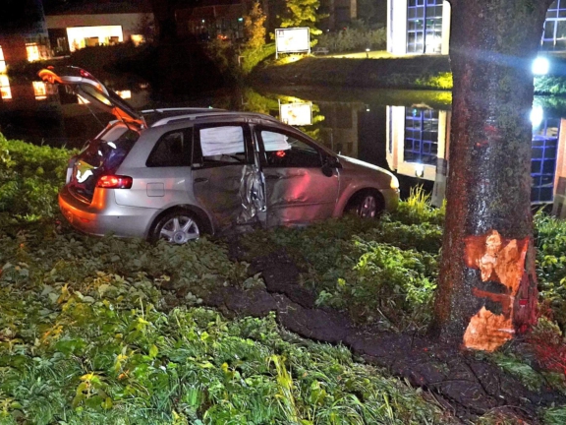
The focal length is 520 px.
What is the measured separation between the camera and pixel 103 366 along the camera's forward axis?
3.04 metres

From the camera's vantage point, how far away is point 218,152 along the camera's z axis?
6.22 metres

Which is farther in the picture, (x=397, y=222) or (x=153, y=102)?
(x=153, y=102)

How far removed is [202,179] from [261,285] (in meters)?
1.97

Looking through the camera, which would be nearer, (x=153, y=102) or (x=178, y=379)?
(x=178, y=379)

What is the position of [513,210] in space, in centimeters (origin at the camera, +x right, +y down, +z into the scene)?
(161, -2, 367)

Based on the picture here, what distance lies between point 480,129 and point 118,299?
9.16 feet

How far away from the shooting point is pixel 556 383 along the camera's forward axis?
134 inches

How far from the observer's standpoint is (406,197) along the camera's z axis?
978 cm

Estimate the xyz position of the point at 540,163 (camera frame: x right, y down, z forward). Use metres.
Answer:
(5.90, -1.11, 12.03)

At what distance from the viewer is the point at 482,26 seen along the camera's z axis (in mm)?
3476

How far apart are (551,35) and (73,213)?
92.0ft

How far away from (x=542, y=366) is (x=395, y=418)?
1.38 metres

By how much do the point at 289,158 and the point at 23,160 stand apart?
6807 mm

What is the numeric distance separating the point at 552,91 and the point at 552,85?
0.27 metres

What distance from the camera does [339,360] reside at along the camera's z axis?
3441mm

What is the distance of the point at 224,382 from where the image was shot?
286 centimetres

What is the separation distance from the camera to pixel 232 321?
12.5 feet

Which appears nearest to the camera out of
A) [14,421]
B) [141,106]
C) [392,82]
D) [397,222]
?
[14,421]

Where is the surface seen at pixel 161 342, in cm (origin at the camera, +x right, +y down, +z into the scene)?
(-75, 81, 323)

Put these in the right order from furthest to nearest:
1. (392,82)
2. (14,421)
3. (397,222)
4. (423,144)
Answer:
(392,82) → (423,144) → (397,222) → (14,421)

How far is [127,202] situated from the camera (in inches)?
227
